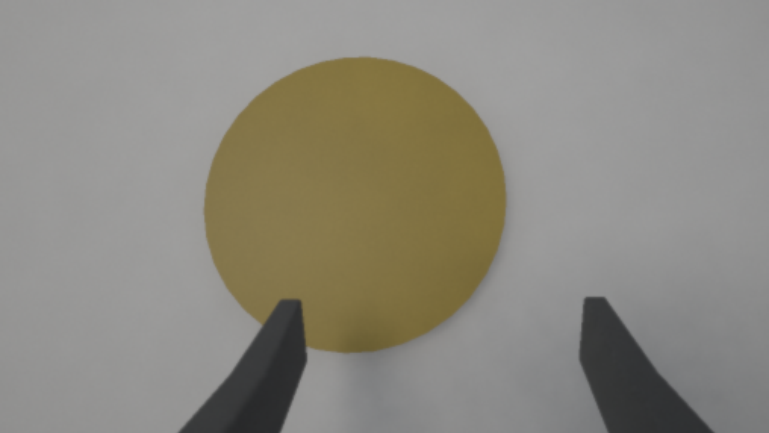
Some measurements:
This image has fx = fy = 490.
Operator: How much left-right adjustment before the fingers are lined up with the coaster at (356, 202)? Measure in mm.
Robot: left by 26
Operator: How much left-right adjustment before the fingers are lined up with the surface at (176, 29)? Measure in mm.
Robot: left by 92
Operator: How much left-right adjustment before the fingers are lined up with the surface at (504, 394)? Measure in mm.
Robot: right by 18
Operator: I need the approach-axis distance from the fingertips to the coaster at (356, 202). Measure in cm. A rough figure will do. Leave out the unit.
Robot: 5
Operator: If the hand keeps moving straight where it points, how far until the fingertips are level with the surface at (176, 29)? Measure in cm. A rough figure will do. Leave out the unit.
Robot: 8
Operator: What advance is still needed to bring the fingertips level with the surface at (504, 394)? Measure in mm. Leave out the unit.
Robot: 25
